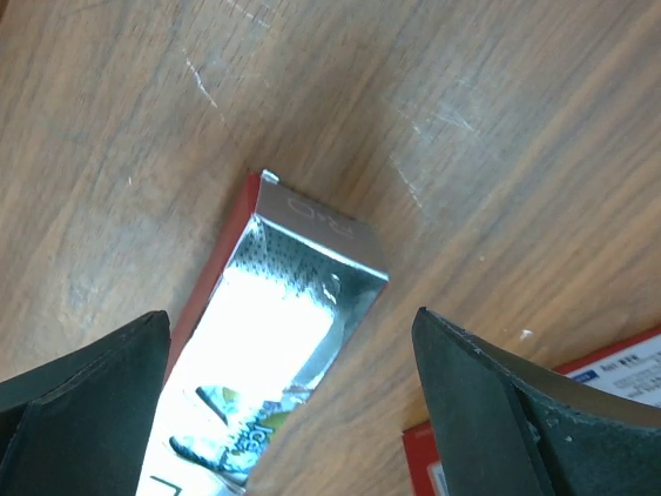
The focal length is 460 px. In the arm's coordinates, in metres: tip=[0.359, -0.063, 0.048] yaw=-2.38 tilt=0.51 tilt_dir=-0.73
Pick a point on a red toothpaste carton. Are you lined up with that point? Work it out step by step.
Red toothpaste carton: pixel (297, 272)
Where the gripper would land: (290, 321)
Error right in the image ≈ 0.002 m
Error up in the image ≈ 0.021 m
Image right, in the arm's axes = (cos(yaw), sin(yaw)) = (cos(-2.38), sin(-2.38)) = (-0.724, -0.690)
Image up, in the arm's axes = (-sin(yaw), cos(yaw)) = (0.690, -0.724)
Move = error right × image right + error up × image up = 0.002 × (-0.724, -0.690) + 0.021 × (0.690, -0.724) = (0.013, -0.017) m
New position = tip + move = (0.359, -0.063) + (0.013, -0.017) = (0.372, -0.080) m
Length of the move = √(0.013² + (-0.017)²) = 0.021 m
Lined up (within 0.02 m)? 0.021 ≥ 0.02, so no
